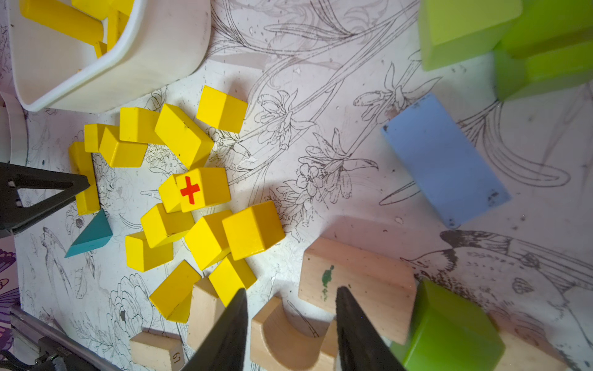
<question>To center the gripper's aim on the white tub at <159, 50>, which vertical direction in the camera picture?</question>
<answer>Up</answer>
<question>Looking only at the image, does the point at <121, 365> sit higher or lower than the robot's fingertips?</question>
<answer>Lower</answer>
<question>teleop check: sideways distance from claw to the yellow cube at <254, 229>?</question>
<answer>Left 0.026 m</answer>
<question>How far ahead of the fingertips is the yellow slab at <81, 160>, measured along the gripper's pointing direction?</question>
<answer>0.196 m</answer>
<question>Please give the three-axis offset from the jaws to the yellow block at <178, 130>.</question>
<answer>Left 0.105 m, up 0.042 m and forward 0.126 m</answer>
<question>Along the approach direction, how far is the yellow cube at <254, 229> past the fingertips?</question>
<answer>0.049 m</answer>
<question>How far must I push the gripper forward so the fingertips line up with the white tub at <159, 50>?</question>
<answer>0.116 m</answer>
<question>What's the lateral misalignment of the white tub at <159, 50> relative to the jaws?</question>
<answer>Left 0.099 m</answer>
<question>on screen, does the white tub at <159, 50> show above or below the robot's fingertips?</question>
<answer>Above</answer>
